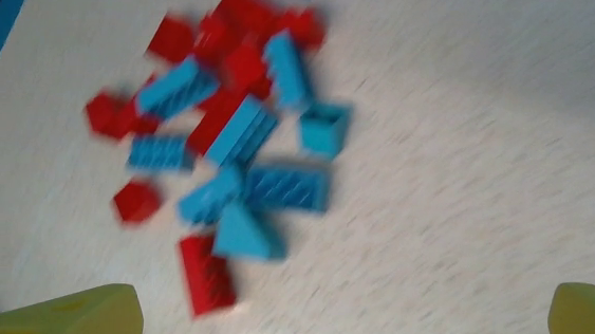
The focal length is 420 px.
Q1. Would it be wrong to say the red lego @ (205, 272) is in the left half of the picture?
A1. no

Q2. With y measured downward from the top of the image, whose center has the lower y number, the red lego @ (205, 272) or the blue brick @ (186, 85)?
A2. the blue brick

